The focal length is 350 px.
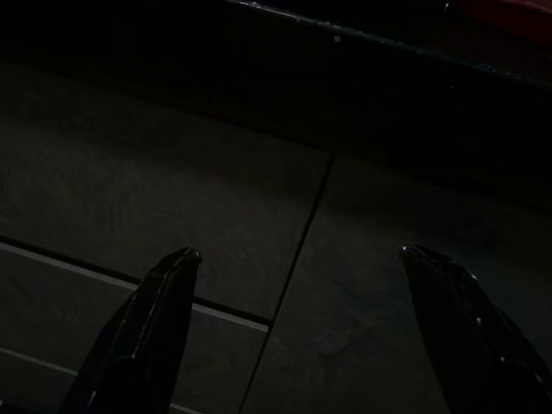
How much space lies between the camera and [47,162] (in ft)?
0.815

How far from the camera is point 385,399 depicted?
349 mm

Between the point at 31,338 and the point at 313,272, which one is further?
the point at 31,338

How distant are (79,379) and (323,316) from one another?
247 millimetres

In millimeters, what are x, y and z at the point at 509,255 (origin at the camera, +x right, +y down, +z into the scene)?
(145, 33, 221)

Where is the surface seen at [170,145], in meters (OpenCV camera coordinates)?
(-0.070, -0.037, 0.221)

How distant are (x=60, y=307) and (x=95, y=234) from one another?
140 millimetres

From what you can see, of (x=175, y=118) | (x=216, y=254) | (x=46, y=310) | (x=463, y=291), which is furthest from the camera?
(x=46, y=310)

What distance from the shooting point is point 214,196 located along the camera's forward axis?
238 mm

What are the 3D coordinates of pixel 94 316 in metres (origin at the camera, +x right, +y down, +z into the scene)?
(-0.194, 0.116, 0.361)

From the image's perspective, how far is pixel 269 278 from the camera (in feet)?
0.903

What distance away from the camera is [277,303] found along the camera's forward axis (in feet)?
0.962

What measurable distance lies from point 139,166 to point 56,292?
0.679 ft

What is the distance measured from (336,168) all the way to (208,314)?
0.634ft

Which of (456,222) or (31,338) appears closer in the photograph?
(456,222)

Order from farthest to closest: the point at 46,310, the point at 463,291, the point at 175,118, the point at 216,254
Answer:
the point at 46,310
the point at 216,254
the point at 175,118
the point at 463,291

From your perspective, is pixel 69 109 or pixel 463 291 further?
pixel 69 109

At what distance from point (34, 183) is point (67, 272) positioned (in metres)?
0.101

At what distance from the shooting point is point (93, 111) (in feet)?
0.710

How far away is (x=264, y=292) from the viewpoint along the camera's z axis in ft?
0.942

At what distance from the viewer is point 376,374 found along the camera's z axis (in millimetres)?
327

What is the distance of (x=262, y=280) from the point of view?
10.98 inches

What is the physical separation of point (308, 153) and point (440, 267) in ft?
0.416
